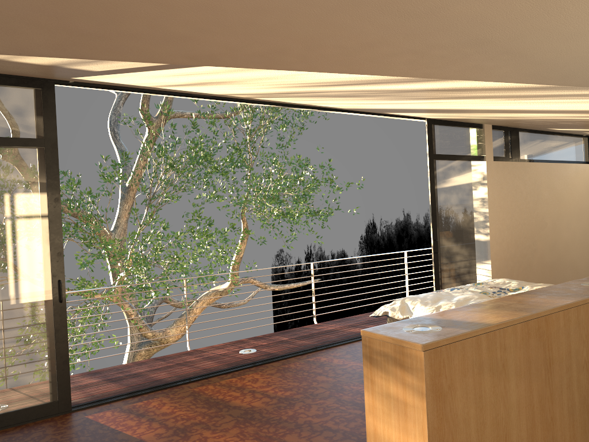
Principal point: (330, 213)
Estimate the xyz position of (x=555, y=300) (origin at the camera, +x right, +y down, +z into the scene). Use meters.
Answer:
(0.99, 0.38, 2.23)

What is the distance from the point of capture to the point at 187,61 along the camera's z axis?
2.70 metres

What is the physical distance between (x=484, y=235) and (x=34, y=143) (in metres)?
5.29

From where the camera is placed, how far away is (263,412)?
362cm

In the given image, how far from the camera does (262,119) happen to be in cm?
958

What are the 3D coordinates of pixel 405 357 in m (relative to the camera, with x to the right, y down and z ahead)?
(0.25, 0.48, 1.69)

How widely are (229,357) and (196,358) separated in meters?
0.33

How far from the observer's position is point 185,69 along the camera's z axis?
293cm

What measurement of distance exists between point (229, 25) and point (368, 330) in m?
1.43

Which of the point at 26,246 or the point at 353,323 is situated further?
the point at 353,323

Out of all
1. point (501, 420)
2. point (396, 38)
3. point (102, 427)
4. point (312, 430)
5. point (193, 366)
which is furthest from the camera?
point (193, 366)

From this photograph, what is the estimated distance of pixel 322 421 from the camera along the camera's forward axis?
342 centimetres

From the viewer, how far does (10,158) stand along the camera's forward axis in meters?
3.62

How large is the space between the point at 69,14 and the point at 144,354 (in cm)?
1157

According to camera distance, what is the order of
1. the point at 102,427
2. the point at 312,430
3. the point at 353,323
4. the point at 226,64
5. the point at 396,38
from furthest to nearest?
the point at 353,323
the point at 102,427
the point at 312,430
the point at 226,64
the point at 396,38

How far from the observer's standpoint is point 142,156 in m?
12.7

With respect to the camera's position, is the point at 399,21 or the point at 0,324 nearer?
the point at 399,21

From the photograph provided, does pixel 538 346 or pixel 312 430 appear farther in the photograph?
pixel 312 430

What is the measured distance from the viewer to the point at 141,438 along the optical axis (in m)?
3.30

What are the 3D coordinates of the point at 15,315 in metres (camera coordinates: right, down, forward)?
(-2.24, 0.73, 3.62)

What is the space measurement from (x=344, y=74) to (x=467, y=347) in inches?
66.5

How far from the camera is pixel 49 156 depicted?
3763mm

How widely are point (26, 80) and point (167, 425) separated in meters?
2.65
